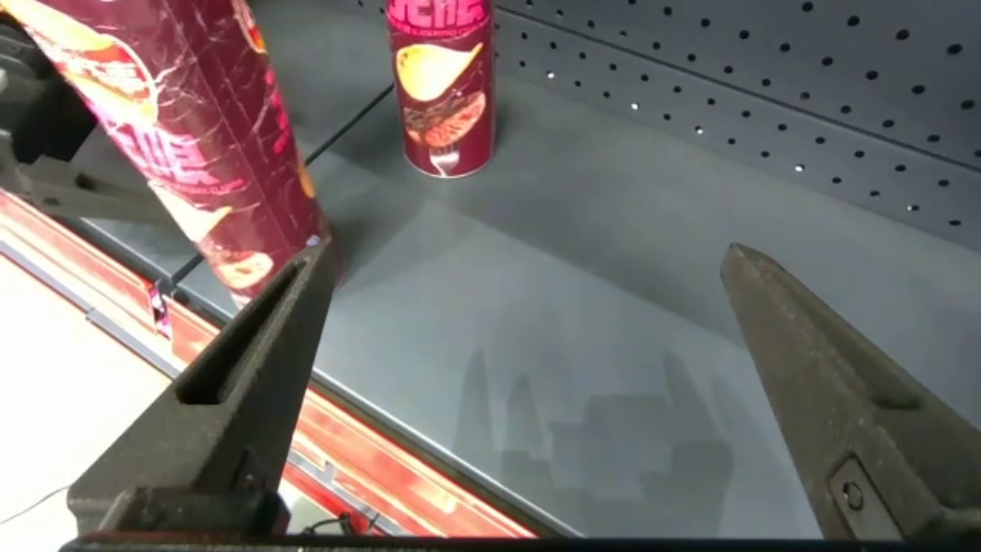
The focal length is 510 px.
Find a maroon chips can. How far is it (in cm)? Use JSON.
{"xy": [445, 92], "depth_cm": 28.9}
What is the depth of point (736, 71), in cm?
33.0
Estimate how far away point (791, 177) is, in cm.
35.7
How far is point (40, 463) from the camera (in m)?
1.109
